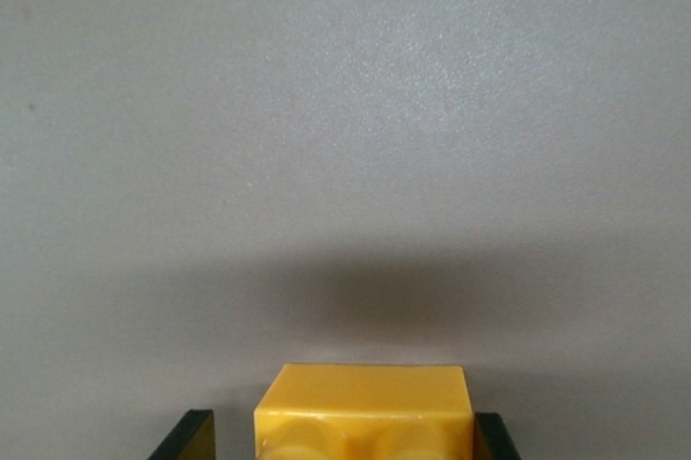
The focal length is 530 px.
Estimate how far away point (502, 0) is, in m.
0.165
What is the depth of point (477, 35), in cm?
16.7
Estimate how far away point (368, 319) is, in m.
0.178
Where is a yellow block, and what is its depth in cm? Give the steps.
Location: (353, 437)
Endpoints: (256, 452), (471, 457)
Size in pixels = sqrt((471 - 256)^2 + (457 - 452)^2) = 215 px
Actual size ≈ 5.8 cm
Distance = focal length * actual size / size in pixels = 530 * 5.8 / 215 = 14.3 cm
